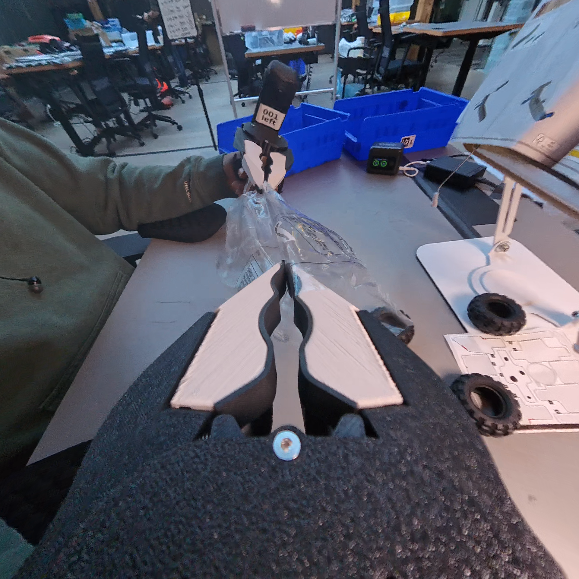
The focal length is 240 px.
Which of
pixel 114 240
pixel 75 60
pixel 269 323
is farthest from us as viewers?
pixel 75 60

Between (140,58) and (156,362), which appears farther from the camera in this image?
(140,58)

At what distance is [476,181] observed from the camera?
1.764 ft

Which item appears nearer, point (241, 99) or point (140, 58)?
point (241, 99)

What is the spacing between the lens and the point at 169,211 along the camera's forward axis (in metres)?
0.491

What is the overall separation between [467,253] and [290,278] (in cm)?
38.9

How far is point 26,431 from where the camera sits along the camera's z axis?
0.897ft

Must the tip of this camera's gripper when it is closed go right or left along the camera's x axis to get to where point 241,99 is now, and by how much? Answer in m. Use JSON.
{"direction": "left", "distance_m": 0.433}

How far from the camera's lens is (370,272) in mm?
385

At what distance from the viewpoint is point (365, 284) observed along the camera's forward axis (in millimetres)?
197

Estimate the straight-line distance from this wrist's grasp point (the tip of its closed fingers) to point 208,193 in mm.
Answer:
403

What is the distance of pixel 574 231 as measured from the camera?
1.347 feet

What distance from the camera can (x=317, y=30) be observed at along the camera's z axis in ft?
7.307

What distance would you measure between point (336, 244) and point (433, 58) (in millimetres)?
6852

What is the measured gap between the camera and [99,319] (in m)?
0.349

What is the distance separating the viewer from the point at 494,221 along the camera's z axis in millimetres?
444

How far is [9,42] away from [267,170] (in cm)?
710.8

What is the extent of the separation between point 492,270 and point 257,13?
256.8 cm

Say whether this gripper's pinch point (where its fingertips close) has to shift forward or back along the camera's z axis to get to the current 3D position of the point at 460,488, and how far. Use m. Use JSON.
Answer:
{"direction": "back", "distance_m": 0.106}

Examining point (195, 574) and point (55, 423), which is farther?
point (55, 423)

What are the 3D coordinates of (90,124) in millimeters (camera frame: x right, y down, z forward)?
(-2929, -2428, 3572)

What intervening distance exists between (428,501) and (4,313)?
408 millimetres

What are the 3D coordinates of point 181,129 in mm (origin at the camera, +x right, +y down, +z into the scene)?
(-1552, -2286, 3477)

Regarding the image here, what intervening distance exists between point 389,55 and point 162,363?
3.932 m

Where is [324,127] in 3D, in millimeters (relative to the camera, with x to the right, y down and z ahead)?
(84, -393, 590)

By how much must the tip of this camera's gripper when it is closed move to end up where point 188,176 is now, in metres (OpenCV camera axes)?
(-0.195, -0.203, 0.313)

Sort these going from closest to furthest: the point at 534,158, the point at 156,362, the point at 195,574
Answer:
the point at 195,574, the point at 156,362, the point at 534,158
